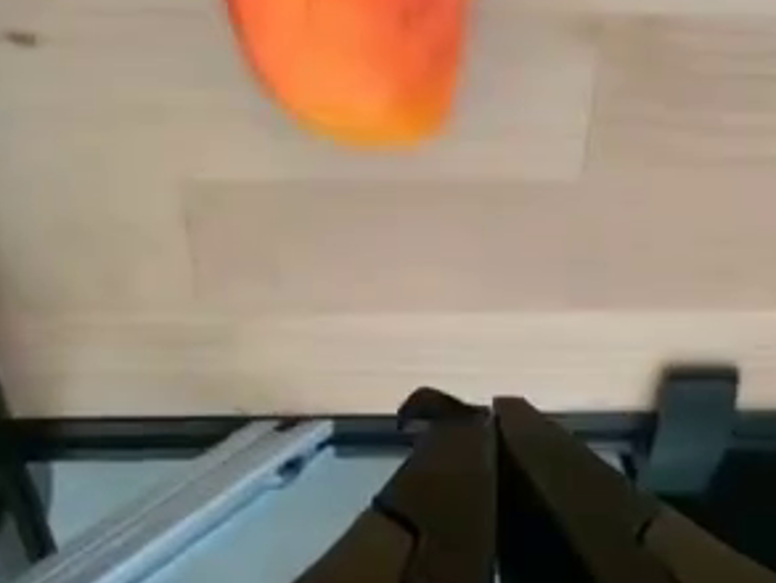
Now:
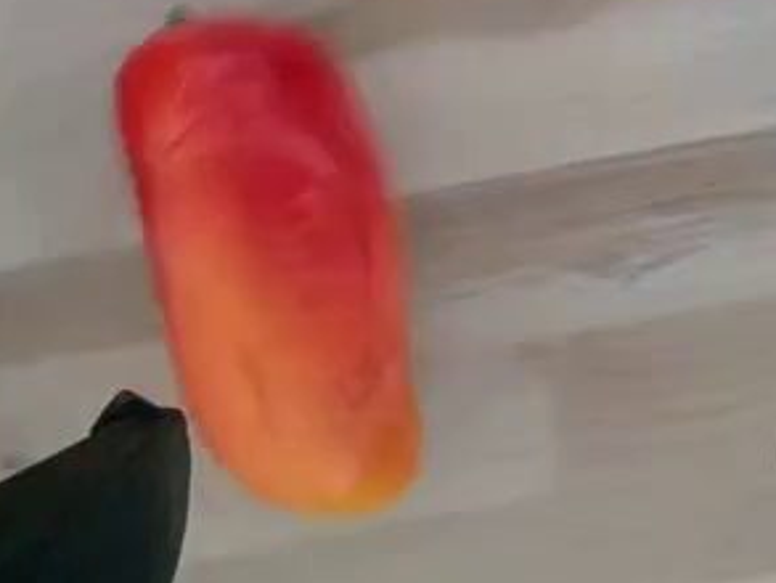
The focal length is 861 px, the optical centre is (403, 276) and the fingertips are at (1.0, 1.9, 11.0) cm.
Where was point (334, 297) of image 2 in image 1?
out of view
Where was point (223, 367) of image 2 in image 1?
out of view
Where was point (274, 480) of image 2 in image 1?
[301, 83]
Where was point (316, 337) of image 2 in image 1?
out of view
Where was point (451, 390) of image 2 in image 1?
[497, 50]
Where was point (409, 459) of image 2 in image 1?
[442, 106]
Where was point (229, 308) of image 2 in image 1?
out of view
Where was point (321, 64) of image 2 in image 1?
out of view
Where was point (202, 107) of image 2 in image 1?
out of view
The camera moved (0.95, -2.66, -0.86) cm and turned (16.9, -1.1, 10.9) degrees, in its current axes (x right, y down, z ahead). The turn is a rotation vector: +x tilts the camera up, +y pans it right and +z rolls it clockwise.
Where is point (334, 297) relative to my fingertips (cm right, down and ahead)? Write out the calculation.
In image 1: out of view, so can't triangulate
Depth ~ 17.7 cm
Right of the camera = (x - centre x) * depth / focal length = (334 - 403) * 17.7 / 861 = -1.4 cm
Down from the camera = (y - centre y) * depth / focal length = (297 - 276) * 17.7 / 861 = 0.4 cm
Offset = (right, down, depth) - fingertips = (-1.4, 0.4, 17.7) - (1.0, 1.9, 11.0) = (-2.4, -1.5, 6.7) cm
Between the fingers? no
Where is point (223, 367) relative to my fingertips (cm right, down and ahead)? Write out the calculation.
In image 1: out of view, so can't triangulate
Depth ~ 17.5 cm
Right of the camera = (x - centre x) * depth / focal length = (223 - 403) * 17.5 / 861 = -3.7 cm
Down from the camera = (y - centre y) * depth / focal length = (367 - 276) * 17.5 / 861 = 1.8 cm
Offset = (right, down, depth) - fingertips = (-3.7, 1.8, 17.5) - (1.0, 1.9, 11.0) = (-4.7, -0.1, 6.5) cm
Between the fingers? no
